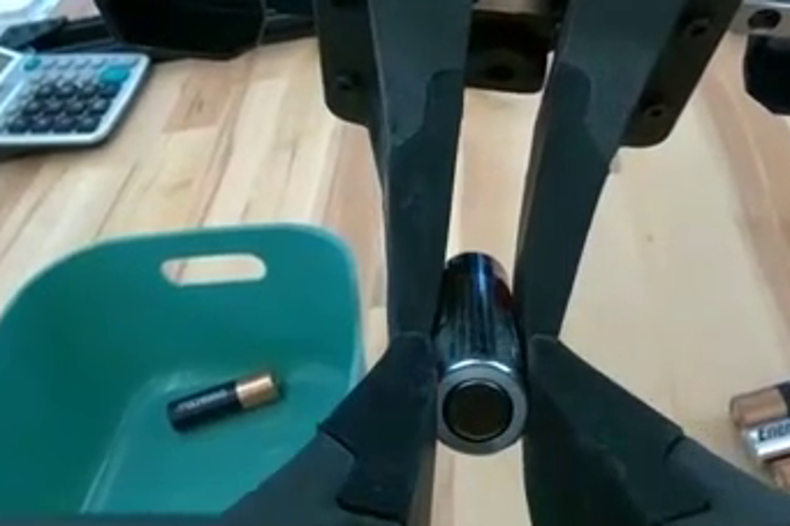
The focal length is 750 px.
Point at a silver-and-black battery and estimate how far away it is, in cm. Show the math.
Pixel: (480, 346)
Opposite edges: (439, 354), (522, 352)
Apparent size = √((522 − 439)² + (354 − 352)²) = 83 px
True size ≈ 1.2 cm
Distance from the camera = focal length × true size / apparent size = 750 × 1.2 / 83 = 10.8 cm
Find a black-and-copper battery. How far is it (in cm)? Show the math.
Pixel: (249, 392)
Opposite edges: (169, 417), (277, 383)
Apparent size = √((277 − 169)² + (417 − 383)²) = 113 px
True size ≈ 4.9 cm
Distance from the camera = focal length × true size / apparent size = 750 × 4.9 / 113 = 32.5 cm
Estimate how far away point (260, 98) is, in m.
0.545
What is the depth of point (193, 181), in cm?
48.5
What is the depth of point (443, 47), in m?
0.127
